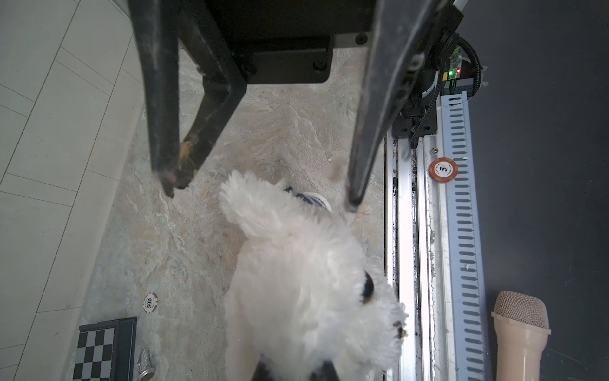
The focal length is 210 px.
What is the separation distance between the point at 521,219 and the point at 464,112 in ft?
0.600

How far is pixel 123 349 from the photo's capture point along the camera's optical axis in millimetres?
451

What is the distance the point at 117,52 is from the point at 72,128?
26.0cm

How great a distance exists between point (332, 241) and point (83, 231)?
759 mm

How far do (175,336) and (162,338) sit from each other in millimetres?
36

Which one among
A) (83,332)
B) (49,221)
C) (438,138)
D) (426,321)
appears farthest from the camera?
(49,221)

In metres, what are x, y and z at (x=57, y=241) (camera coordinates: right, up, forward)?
(-0.583, -0.087, 0.522)

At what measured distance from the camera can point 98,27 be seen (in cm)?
59.0

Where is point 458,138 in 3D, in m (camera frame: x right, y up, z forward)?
(0.282, 0.102, 0.363)

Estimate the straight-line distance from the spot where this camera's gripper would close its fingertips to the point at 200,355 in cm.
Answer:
43.2

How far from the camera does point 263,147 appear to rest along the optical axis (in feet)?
1.614

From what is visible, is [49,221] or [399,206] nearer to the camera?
[399,206]

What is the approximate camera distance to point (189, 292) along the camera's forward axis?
458 mm

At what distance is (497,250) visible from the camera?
0.309 meters

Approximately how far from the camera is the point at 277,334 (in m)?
0.066

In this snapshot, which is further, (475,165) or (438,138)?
(438,138)

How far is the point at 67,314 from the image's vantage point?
1.773 ft

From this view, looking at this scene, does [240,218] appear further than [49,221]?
No

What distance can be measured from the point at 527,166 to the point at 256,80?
1.396 ft

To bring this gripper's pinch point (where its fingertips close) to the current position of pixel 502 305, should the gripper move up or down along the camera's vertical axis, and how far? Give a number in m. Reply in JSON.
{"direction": "down", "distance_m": 0.068}

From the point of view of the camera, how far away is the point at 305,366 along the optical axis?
0.063m

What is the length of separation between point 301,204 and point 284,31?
0.081 m

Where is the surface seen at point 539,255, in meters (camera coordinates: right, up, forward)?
(0.340, -0.067, 0.293)

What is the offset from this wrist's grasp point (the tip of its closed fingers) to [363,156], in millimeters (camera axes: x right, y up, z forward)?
(21, 63, -32)

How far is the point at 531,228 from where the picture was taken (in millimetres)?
303

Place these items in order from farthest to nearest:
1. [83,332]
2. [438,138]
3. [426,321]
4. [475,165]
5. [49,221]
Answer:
[49,221], [83,332], [438,138], [475,165], [426,321]

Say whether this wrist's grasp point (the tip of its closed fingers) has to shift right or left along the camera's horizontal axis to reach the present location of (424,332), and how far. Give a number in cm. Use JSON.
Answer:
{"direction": "right", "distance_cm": 19.5}
